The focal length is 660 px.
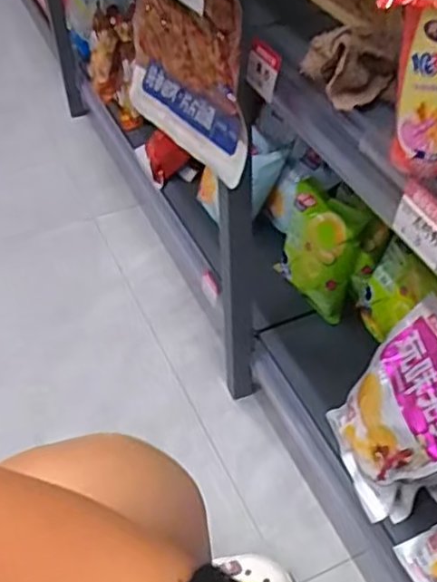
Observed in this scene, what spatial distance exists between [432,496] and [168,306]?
1.860ft

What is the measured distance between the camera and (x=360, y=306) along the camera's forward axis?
88.5cm

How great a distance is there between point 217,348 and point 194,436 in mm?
151

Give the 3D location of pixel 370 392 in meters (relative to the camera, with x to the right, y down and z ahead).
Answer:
(0.167, 0.112, 0.714)

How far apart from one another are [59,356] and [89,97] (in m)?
0.707

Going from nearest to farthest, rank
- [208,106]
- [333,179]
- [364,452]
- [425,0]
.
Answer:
[425,0] < [208,106] < [364,452] < [333,179]

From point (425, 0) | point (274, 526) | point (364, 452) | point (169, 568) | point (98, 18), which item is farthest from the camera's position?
point (98, 18)

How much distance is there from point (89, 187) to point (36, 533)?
3.702 feet

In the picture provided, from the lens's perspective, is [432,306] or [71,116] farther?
[71,116]

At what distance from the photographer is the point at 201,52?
0.600 m

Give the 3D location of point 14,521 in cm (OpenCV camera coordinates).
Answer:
(-7.8, 8.9, 25.5)

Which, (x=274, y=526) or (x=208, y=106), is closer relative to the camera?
(x=208, y=106)

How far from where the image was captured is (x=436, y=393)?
26.02 inches

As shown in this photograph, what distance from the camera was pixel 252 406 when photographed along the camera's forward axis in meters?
0.961

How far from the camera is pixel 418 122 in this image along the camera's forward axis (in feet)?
1.323

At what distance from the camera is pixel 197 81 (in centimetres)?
62.5

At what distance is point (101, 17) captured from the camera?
1349 millimetres

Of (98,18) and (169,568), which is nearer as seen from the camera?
(169,568)

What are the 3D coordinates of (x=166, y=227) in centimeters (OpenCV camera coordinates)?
(-10.3, -12.5, 135.6)

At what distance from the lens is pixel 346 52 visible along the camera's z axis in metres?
0.485

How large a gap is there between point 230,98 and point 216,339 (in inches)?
20.54

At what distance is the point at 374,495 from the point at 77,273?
728mm

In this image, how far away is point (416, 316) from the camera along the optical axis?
69.2cm
